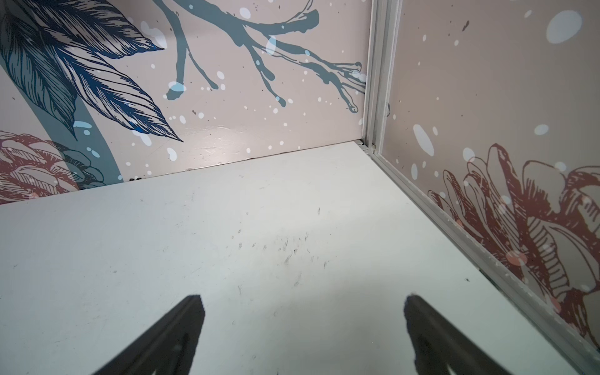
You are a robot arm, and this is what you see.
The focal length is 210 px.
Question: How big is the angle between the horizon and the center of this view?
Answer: 35°

